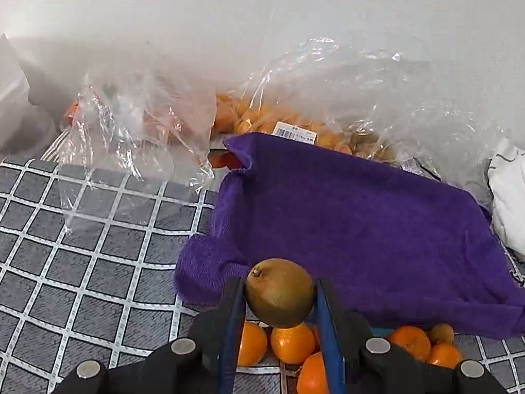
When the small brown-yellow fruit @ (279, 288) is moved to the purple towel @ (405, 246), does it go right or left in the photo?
right
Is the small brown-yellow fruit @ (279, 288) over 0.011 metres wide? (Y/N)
Y
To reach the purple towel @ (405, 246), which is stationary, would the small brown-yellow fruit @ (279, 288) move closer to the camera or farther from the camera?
farther
